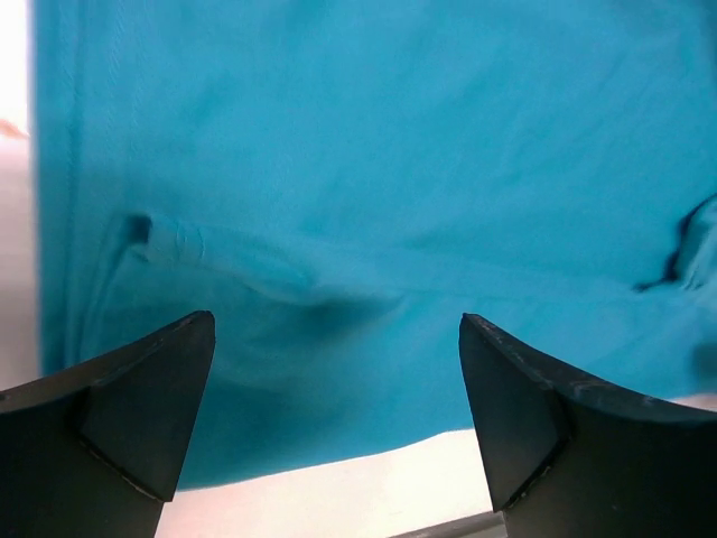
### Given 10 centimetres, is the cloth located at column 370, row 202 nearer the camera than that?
No

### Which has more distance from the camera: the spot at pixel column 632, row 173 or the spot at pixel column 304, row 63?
The spot at pixel column 632, row 173, by depth.

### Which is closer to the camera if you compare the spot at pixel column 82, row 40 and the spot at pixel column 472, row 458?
That's the spot at pixel column 82, row 40.

